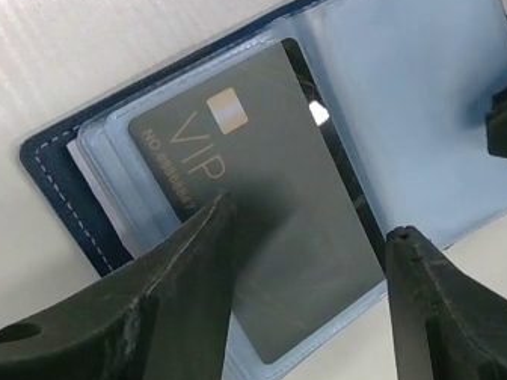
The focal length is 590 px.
Query: What lateral offset do the fingertips have to make up to be aligned with the black card at [240, 134], in cm?
Result: Left: 2.1 centimeters.
Query: Give the along-axis distance from the fingertip plane to the black card at [240, 134]. Answer in cm.
Result: 3.2 centimeters.
